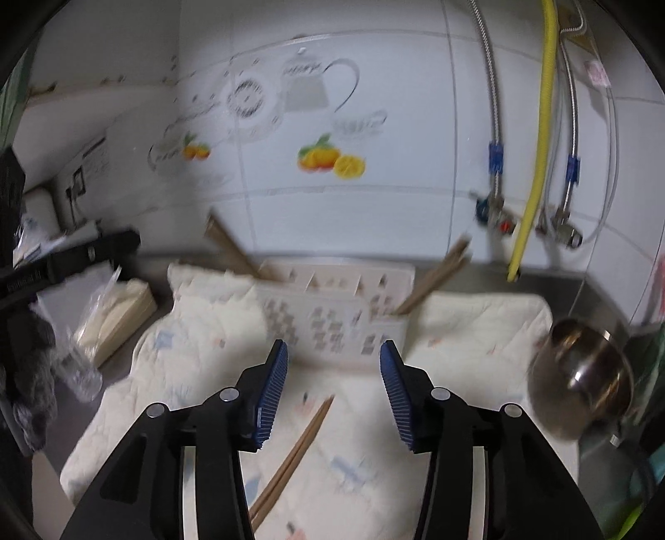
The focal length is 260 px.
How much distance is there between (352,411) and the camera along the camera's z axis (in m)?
0.297

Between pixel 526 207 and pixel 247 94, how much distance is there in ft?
1.533

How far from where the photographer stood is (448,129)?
0.926 ft

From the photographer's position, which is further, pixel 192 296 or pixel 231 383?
pixel 192 296

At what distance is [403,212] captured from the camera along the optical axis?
0.365 metres

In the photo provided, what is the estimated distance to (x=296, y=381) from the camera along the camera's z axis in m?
0.342

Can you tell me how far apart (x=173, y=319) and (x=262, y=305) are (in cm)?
27.3

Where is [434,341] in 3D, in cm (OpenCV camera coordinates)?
(16.7, 9.6, 38.3)

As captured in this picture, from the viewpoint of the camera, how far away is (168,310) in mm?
516

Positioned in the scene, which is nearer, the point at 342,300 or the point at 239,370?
the point at 342,300

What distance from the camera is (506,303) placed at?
1.180 feet

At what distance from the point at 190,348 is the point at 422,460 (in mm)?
403

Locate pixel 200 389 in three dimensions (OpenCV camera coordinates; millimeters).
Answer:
(-197, 160, 325)

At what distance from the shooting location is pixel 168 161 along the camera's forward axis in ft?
1.260

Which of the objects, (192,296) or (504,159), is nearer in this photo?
(504,159)

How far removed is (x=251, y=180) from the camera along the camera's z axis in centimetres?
38.3

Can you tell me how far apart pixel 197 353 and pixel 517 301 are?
1.831ft

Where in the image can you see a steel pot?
(582, 382)
